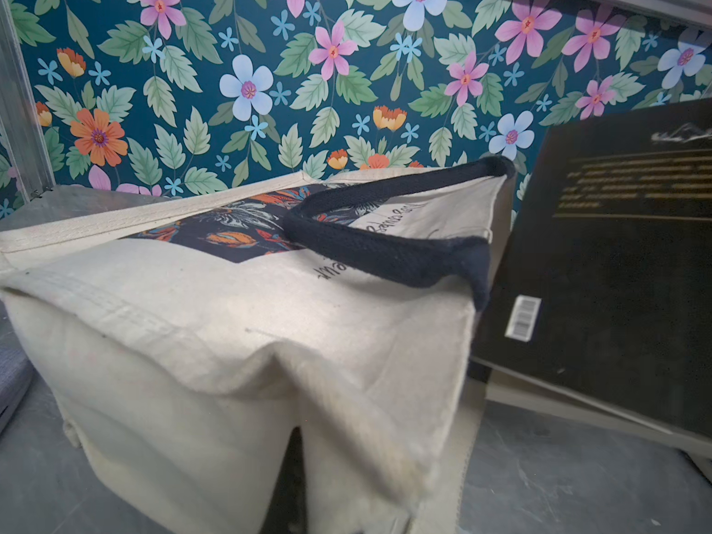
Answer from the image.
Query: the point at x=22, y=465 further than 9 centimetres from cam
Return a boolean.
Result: True
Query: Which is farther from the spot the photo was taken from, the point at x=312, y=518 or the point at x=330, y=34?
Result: point at x=330, y=34
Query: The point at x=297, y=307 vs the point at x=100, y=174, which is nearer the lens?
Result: point at x=297, y=307
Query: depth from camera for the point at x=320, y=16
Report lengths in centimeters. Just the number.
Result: 46.4
